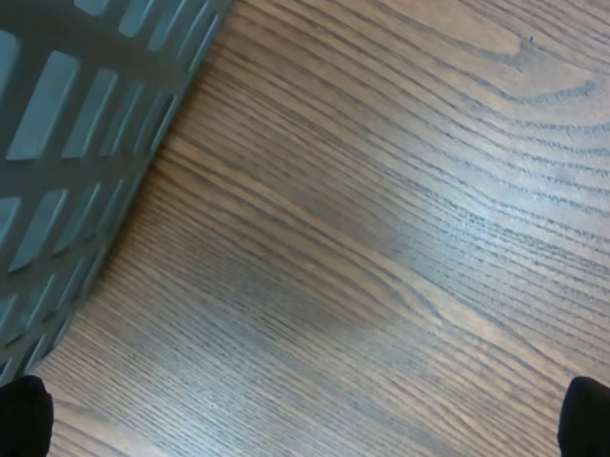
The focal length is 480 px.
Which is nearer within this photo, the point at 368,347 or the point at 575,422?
the point at 575,422

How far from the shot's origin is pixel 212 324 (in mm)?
259

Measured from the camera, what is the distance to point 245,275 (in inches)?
10.03

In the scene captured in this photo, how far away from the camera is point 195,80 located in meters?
0.246

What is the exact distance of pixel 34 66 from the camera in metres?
0.108

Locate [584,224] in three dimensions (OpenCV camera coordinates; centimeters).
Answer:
(13.8, -0.2, 23.8)

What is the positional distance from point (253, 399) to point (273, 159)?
5.14 inches

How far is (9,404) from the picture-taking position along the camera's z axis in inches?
3.23

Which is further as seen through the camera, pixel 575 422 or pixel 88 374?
pixel 88 374

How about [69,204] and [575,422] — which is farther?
[69,204]

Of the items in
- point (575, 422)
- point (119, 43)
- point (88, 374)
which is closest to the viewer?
point (575, 422)

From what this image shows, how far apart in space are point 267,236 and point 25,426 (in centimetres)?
17.1

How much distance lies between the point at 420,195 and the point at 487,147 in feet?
0.129

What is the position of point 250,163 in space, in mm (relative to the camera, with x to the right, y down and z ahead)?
(-28, -33, 248)

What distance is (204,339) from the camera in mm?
261

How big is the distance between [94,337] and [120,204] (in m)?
0.087

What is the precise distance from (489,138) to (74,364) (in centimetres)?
25.3

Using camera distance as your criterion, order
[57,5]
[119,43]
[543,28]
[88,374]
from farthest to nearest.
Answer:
[88,374]
[543,28]
[119,43]
[57,5]

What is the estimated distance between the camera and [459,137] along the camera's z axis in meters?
0.238

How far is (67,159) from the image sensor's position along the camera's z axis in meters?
0.147

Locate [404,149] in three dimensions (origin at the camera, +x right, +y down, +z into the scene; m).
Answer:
(0.049, -0.039, 0.241)

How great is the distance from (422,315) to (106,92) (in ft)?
0.593

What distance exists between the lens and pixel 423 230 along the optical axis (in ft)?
0.803
